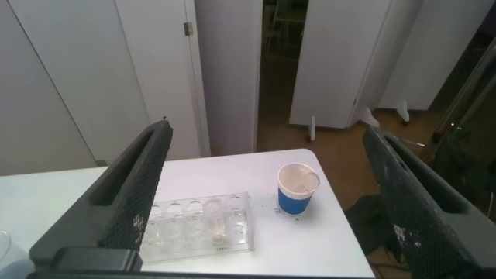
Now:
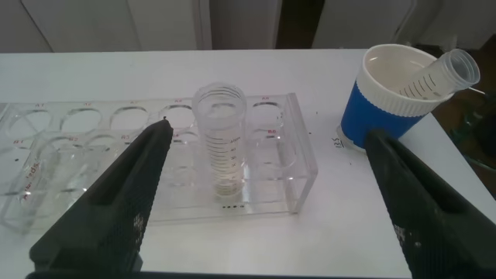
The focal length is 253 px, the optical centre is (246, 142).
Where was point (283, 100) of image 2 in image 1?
[242, 195]
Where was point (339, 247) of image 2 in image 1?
[273, 265]
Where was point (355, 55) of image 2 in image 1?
[292, 154]
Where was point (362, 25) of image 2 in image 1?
[327, 101]
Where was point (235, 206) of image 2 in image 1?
[222, 248]
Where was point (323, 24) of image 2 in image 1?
[297, 102]
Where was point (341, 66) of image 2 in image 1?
[283, 162]
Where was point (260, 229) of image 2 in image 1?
[234, 258]
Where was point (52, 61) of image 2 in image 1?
hidden
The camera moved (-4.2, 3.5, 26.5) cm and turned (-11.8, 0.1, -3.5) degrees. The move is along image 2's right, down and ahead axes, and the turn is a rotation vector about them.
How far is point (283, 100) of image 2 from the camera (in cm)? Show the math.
Match in image 1: (242, 195)
Lens distortion: small
With the camera's turn undone = (242, 195) rotated by (11.8, -0.1, 3.5) degrees = (240, 142)
Disparity in x = 240 - 283 = -43 px
Pixels from centre = 240 - 246 = -6 px
Depth = (focal length · move right - pixels from centre · move ahead) / disparity = (253 · (-4.2) - (-6) · 26.5) / (-43) = (-1062.6 - (-159)) / (-43) = -903.6 / (-43) = 21.0 cm
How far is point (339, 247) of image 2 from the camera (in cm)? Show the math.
Match in image 1: (273, 265)
Lens distortion: small
With the camera's turn undone = (273, 265) rotated by (11.8, -0.1, 3.5) degrees = (265, 207)
Disparity in x = 265 - 339 = -74 px
Pixels from centre = 265 - 246 = 19 px
Depth = (focal length · move right - pixels from centre · move ahead) / disparity = (253 · (-4.2) - 19 · 26.5) / (-74) = (-1062.6 - 503.5) / (-74) = -1566.1 / (-74) = 21.2 cm
